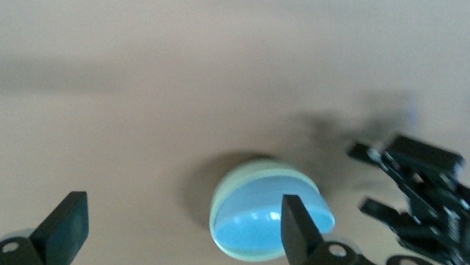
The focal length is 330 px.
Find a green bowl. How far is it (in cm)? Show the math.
Location: (224, 196)
Endpoints: (211, 235), (314, 184)
Size in pixels = sqrt((314 - 211)^2 + (235 - 184)^2) = 115 px
Real size ≈ 12.6 cm
Depth = focal length * real size / size in pixels = 330 * 12.6 / 115 = 36.2 cm
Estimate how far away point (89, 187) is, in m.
0.386
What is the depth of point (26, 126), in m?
0.346
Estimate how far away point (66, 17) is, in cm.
30.9
